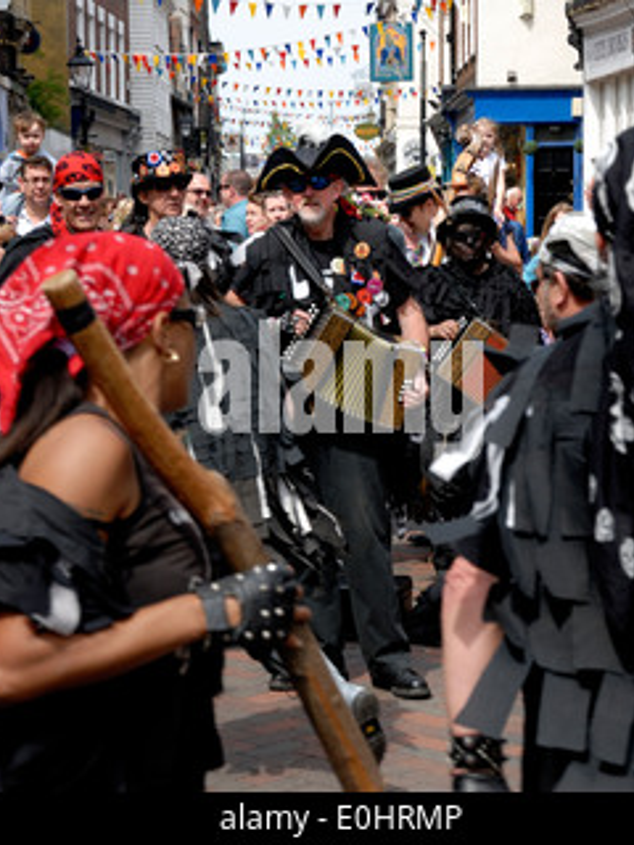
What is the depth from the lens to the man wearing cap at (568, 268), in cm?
339.5
